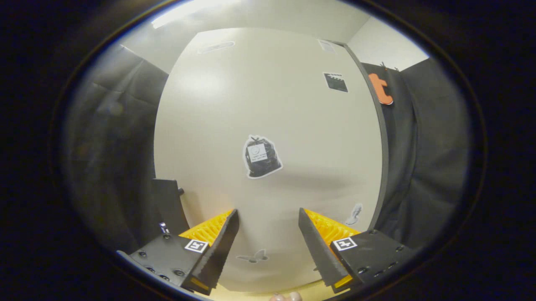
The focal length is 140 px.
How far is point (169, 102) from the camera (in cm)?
13.0
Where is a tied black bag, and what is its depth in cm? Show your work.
Position in the image: (263, 161)
Opposite edges: (245, 158), (276, 152)
Size in the image = √((276 − 245)² + (158 − 152)²) = 32 px
True size ≈ 3.4 cm
Depth = focal length × true size ÷ size in the image = 140 × 3.4 ÷ 32 = 14.9 cm
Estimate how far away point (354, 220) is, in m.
0.16
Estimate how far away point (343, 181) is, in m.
0.16
